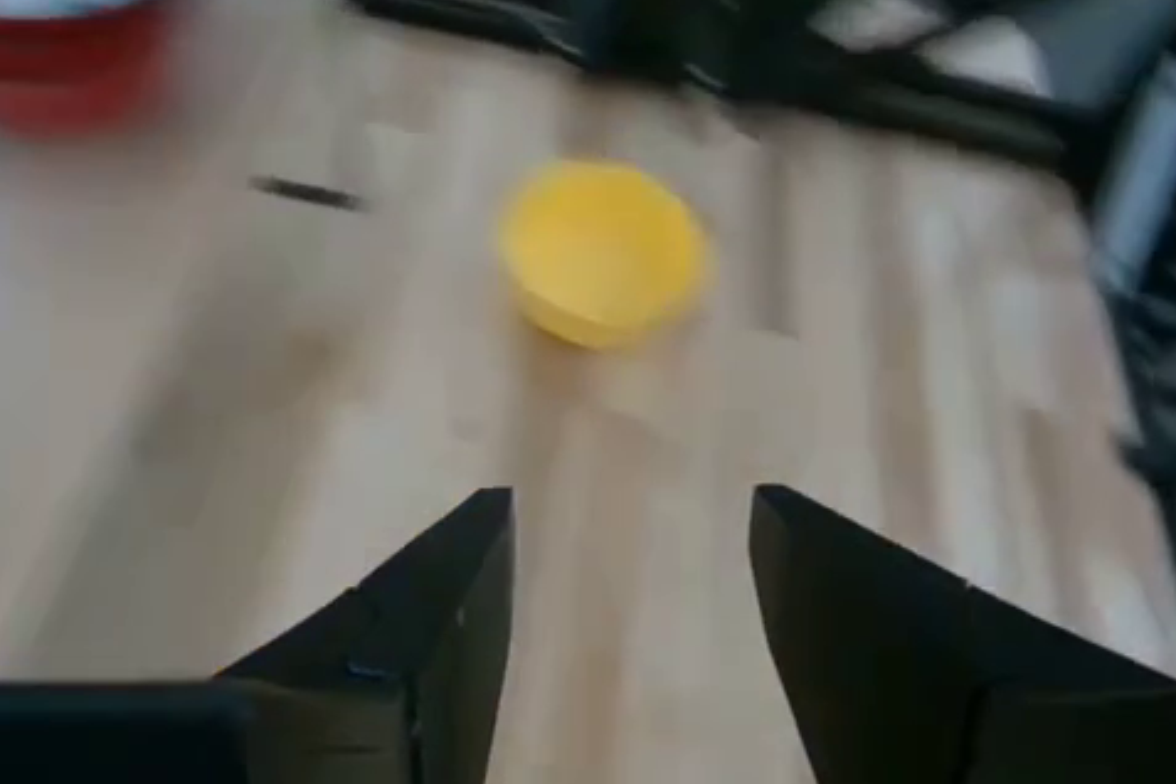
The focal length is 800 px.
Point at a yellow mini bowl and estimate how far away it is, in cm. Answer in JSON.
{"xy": [602, 240], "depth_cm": 51.1}
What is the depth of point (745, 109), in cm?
60.8
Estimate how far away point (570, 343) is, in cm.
47.6
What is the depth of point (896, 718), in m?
0.070
